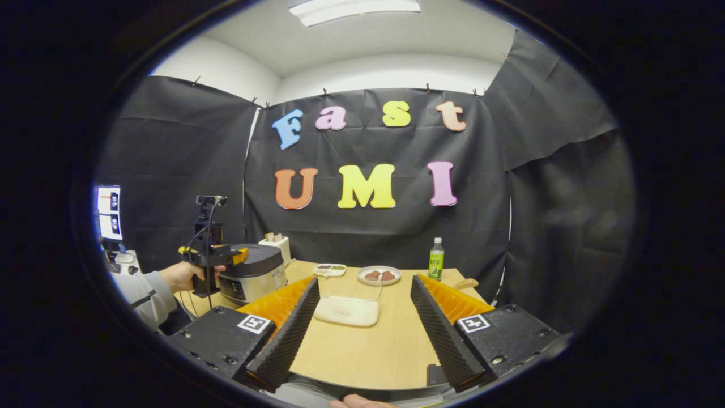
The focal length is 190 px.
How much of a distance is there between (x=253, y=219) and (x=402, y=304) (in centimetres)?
103.5

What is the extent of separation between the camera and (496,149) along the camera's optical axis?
0.91 meters

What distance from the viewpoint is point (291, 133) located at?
1144 millimetres

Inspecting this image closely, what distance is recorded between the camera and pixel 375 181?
110.8cm

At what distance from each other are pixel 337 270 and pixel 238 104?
67.14 inches

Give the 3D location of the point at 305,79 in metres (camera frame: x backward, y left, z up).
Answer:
(-1.489, 0.658, 1.686)

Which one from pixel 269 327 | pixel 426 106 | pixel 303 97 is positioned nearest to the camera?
pixel 269 327

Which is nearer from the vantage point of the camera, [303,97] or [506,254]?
[506,254]

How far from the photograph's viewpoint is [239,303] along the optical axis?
0.37 m

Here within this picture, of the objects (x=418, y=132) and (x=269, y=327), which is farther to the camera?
(x=418, y=132)

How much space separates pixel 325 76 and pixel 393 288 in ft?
7.17

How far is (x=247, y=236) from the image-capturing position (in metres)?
1.01

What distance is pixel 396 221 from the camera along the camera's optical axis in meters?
1.05

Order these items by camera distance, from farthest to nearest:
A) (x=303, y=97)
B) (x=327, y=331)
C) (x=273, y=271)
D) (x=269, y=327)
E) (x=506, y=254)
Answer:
1. (x=303, y=97)
2. (x=506, y=254)
3. (x=273, y=271)
4. (x=327, y=331)
5. (x=269, y=327)

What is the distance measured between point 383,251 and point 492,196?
0.79m

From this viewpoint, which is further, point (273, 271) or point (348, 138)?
point (348, 138)

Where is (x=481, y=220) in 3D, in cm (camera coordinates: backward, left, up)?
(-92.1, -72.1, -8.0)

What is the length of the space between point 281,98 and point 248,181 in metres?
1.22

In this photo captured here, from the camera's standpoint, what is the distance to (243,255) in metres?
0.40

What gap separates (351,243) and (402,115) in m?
1.04

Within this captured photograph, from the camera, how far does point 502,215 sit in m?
0.88

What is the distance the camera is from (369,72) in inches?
51.21

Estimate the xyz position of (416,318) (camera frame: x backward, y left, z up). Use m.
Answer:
(-0.418, -0.158, -0.364)
